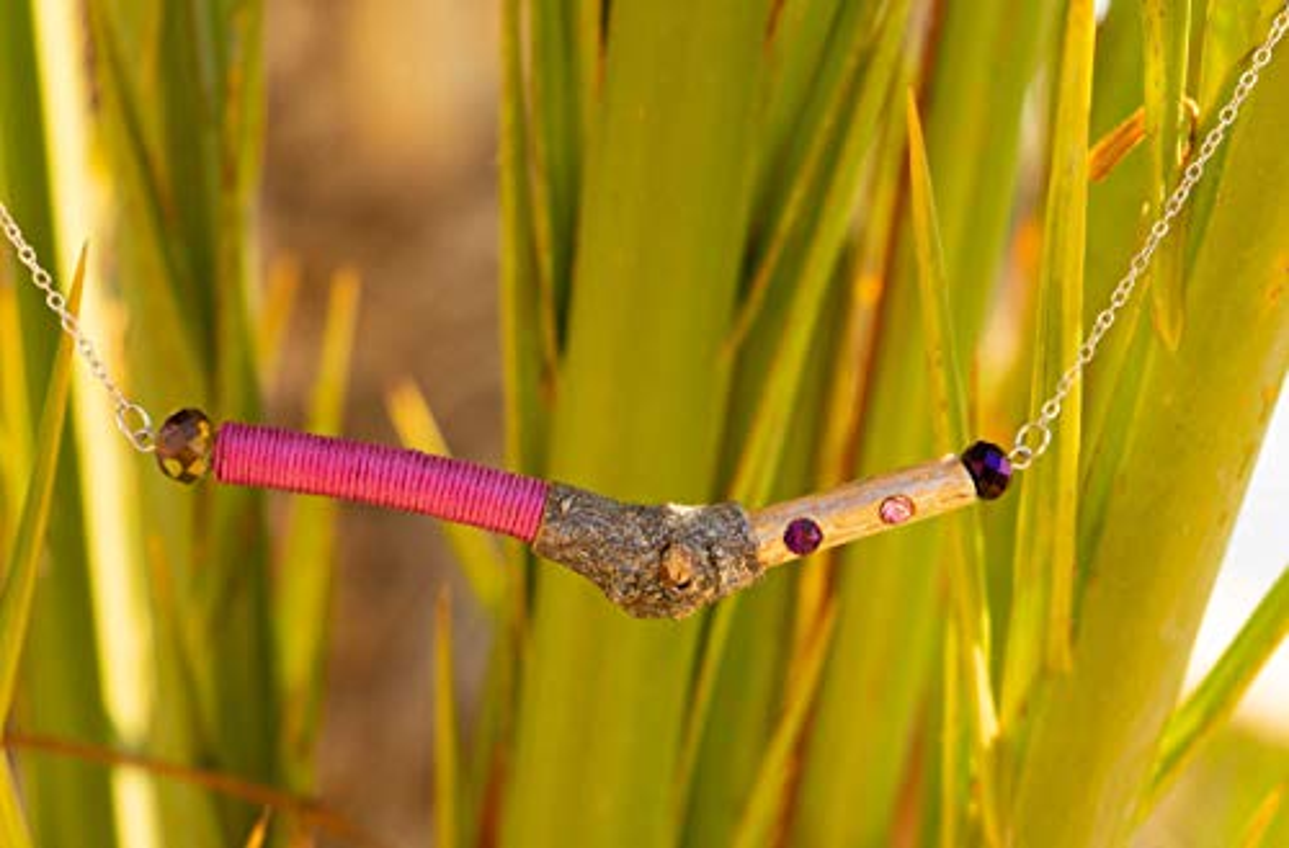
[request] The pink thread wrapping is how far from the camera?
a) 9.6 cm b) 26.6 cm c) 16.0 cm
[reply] b
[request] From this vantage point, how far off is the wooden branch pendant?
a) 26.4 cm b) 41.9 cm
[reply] a
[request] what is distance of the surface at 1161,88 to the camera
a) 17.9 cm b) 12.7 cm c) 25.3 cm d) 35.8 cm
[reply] c
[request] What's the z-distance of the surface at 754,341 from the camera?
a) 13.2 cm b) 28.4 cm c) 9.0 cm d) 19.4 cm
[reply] b
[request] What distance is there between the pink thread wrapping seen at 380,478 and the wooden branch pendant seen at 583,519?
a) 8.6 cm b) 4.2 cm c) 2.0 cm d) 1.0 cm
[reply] c
